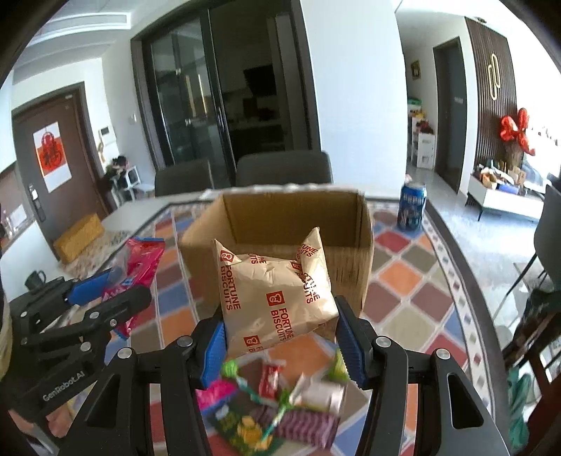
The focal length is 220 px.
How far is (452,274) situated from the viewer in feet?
1.05

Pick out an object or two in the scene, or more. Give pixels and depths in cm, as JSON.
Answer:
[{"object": "loose sweets", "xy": [270, 380], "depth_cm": 22.3}, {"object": "blue can", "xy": [413, 207], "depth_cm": 41.0}, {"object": "open cardboard box", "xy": [350, 274], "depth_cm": 20.7}]

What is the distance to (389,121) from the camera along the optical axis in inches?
43.77

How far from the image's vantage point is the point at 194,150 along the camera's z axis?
1.71 meters

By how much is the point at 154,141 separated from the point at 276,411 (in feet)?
7.24

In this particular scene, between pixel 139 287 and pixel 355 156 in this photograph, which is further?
pixel 355 156

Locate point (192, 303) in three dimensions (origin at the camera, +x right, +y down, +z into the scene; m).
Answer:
(-0.168, 0.114, 0.363)

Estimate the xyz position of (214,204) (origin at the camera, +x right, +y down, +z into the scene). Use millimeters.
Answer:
(-112, -61, 338)

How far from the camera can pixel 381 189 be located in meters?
0.66

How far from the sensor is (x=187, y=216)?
678mm

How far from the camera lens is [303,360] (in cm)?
25.8

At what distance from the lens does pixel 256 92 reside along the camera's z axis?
2584mm

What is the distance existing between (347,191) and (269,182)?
21.00 inches

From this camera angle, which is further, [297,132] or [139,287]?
[297,132]

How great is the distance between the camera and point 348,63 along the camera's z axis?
94.7 centimetres

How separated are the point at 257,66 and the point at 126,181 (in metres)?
2.32

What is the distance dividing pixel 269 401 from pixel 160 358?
0.665ft

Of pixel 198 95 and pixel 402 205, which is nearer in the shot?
pixel 402 205
